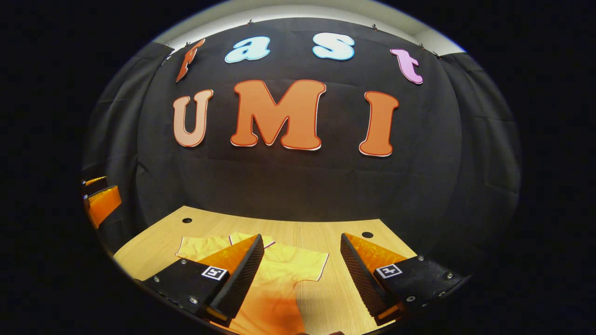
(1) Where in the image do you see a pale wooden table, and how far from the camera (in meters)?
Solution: x=326, y=237, 0.54 m
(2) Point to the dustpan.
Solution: Not in this picture.
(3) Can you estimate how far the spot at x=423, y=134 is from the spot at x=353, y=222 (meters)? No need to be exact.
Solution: 0.60 m.
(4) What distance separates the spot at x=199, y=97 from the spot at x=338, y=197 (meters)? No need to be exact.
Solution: 0.83 m.
